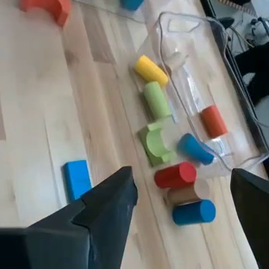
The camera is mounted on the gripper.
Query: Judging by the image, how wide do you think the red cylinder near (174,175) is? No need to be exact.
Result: 4 cm
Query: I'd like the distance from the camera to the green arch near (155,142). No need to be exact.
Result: 37 cm
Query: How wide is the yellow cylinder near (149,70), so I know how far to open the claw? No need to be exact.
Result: 3 cm
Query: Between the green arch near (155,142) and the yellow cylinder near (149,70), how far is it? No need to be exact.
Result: 12 cm
